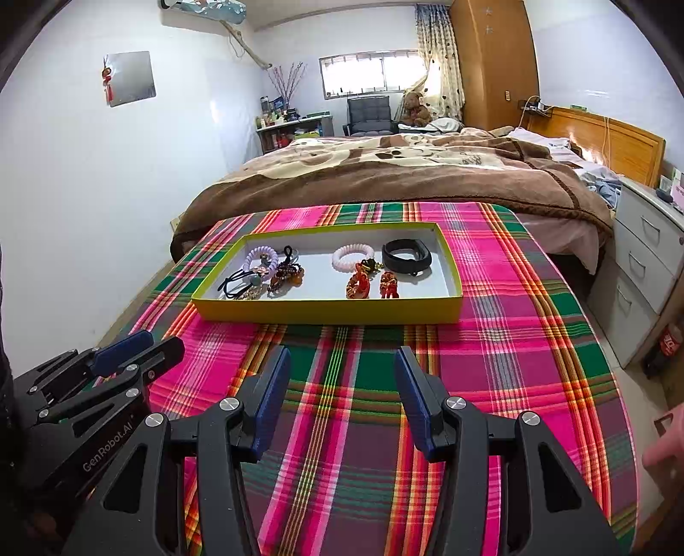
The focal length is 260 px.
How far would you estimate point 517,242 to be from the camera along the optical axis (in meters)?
0.32

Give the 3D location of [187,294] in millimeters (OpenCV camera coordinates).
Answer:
(-218, 10, 330)

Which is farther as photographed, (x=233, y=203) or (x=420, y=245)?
(x=233, y=203)

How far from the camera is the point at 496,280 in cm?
26.3

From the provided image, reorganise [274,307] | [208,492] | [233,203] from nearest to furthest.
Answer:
[208,492] → [274,307] → [233,203]

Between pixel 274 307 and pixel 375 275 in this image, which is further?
pixel 375 275

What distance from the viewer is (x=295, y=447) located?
0.16 metres

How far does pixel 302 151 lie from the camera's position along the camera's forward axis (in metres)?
1.24

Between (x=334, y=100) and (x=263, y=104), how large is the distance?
0.80 m

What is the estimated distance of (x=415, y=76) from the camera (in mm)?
2081

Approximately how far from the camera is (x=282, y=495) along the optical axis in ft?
0.42

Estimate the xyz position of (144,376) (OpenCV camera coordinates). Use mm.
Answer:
(-106, 48, 107)

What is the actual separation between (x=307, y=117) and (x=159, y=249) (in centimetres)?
203.4

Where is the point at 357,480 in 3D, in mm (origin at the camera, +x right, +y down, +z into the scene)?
(11, 123, 135)

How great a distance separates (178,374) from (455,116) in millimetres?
3068

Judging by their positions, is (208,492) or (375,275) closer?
(208,492)

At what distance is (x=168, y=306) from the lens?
31.4 cm

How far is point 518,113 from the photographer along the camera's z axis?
4.761 feet

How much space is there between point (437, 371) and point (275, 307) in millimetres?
155

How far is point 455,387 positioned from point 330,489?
11.7 cm

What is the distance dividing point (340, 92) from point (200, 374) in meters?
3.14

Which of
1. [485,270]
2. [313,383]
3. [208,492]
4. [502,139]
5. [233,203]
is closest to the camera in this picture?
[208,492]

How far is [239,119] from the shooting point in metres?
2.03
